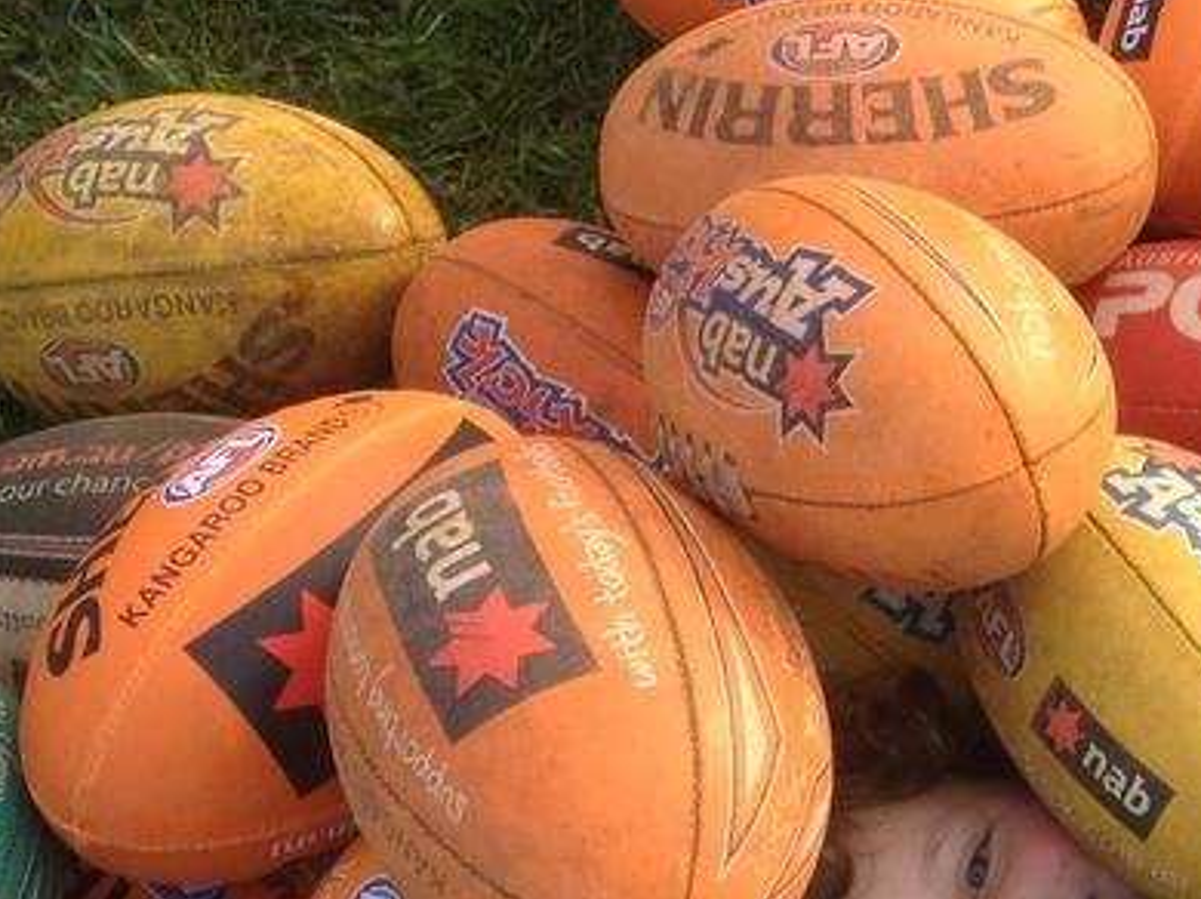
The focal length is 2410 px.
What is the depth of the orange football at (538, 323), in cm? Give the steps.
Edges: (390, 337), (642, 337)
Real size ≈ 30.3 cm
Size in pixels = 642 - 390 = 252 px
Depth = focal length * real size / size in pixels = 2410 * 30.3 / 252 = 289.8 cm
